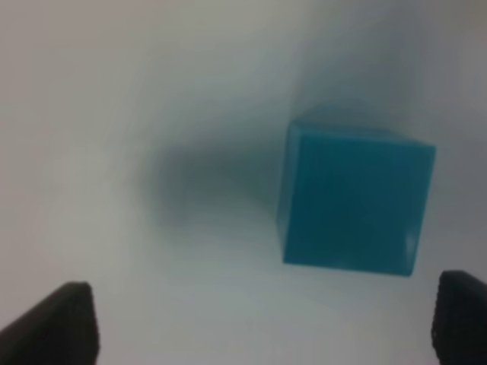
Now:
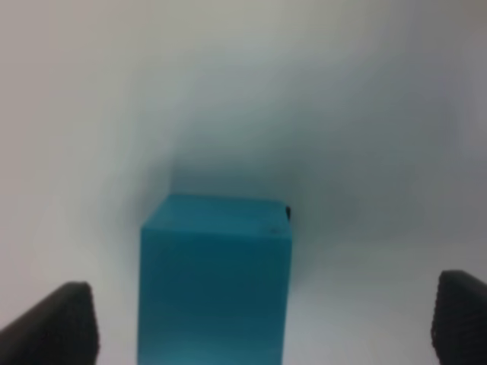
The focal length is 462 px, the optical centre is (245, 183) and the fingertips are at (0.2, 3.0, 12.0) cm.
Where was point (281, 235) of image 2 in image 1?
[423, 144]
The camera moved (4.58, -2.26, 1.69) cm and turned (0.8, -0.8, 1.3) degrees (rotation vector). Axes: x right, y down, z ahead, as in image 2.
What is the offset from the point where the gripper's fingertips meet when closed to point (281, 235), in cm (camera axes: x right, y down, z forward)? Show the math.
Match in image 1: (423, 144)
Lens distortion: small
Corrected for the turn = (423, 144) rotated by (-0.8, 0.8, -1.3) degrees = (429, 146)
Disparity in x = 429 - 281 = 148 px
Pixels from centre = 429 - 245 = 184 px
Depth = (focal length · move right - pixels from centre · move ahead) / disparity = (462 · 4.58 - 184 · 1.69) / 148 = (2115.96 - 310.96) / 148 = 1805 / 148 = 12.2 cm
Right of the camera = (x - centre x) · depth / focal length = (281 - 245) · 12.2 / 462 = 1.0 cm
Down from the camera = (y - centre y) · depth / focal length = (235 - 183) · 12.2 / 462 = 1.4 cm
Offset = (right, down, depth) - fingertips = (1.0, 1.4, 12.2) - (0.2, 3.0, 12.0) = (0.8, -1.6, 0.2) cm
Between the fingers? maybe
